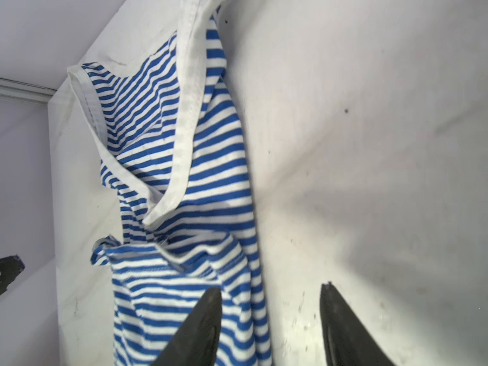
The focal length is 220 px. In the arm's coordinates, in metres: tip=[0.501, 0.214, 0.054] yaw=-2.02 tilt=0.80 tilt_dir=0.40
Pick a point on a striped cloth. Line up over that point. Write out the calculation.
Striped cloth: at (187, 251)
Spot straight below the gripper: (304, 274)
Gap right in the image ≈ -0.076 m
Gap up in the image ≈ 0.004 m
Image right, in the arm's axes = (cos(yaw), sin(yaw)) = (cos(-2.02), sin(-2.02)) = (-0.434, -0.901)
Image up, in the arm's axes = (-sin(yaw), cos(yaw)) = (0.901, -0.434)
Move = gap right * image right + gap up * image up = -0.076 * (-0.434, -0.901) + 0.004 * (0.901, -0.434) = (0.037, 0.067) m
Goal = tip + move = (0.501, 0.214) + (0.037, 0.067) = (0.538, 0.281) m
Distance to move = sqrt(0.037^2 + 0.067^2) = 0.077 m
Lined up before moving (within 0.02 m)? 0.077 >= 0.02, so no
